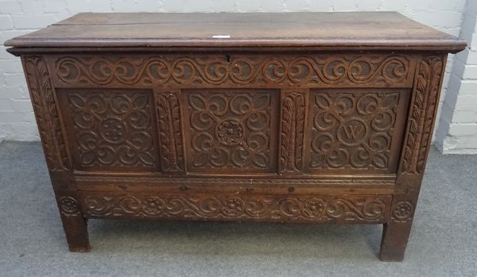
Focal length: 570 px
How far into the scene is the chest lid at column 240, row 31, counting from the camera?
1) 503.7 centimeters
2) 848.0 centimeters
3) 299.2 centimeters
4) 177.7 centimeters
4)
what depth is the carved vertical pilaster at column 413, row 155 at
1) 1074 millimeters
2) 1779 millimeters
2)
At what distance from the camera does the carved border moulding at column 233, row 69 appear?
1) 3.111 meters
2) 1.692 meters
2)
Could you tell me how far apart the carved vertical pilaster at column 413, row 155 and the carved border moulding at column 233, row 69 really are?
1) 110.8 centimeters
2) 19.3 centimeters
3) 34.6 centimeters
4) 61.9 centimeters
4)
